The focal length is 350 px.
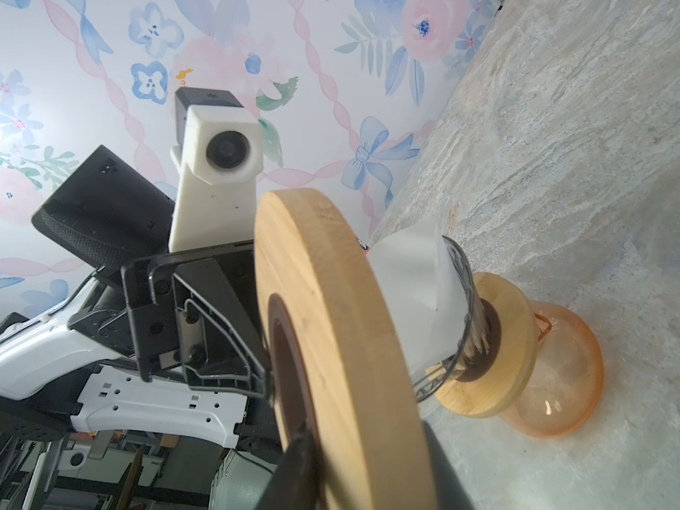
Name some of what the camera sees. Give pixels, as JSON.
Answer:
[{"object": "clear glass dripper", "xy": [465, 285]}]

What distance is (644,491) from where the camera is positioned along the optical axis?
215 mm

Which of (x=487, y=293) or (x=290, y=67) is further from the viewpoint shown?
(x=290, y=67)

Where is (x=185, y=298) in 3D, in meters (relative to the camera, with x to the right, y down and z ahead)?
(-0.079, 0.021, 0.188)

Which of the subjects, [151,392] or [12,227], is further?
[12,227]

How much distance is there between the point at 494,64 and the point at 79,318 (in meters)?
0.62

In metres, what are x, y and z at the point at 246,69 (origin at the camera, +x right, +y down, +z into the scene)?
(-0.162, -0.305, 0.615)

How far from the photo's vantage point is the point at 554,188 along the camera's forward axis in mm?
356

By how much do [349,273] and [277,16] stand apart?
0.67 meters

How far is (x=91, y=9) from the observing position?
54.2cm

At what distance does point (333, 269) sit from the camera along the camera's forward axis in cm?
6.8

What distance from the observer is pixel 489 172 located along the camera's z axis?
0.46 meters

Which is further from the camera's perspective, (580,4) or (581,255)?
(580,4)

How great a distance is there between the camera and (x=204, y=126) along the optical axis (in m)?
0.17

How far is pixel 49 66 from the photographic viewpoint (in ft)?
1.82

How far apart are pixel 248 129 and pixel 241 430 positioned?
0.42m

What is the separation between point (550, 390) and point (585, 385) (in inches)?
1.22

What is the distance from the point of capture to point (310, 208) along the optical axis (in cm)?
7.9
